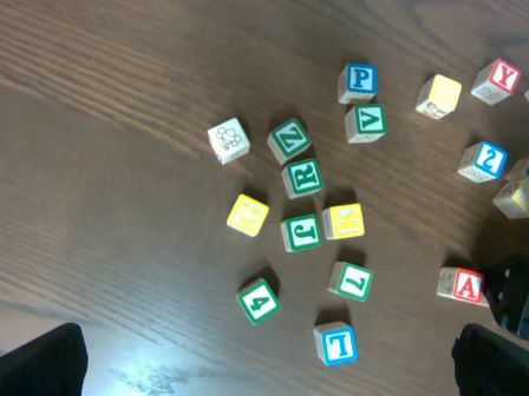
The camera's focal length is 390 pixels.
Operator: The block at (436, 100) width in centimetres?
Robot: 3.8
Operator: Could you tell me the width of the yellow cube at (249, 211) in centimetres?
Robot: 3.0
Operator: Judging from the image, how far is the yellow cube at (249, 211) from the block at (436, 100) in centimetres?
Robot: 22.0
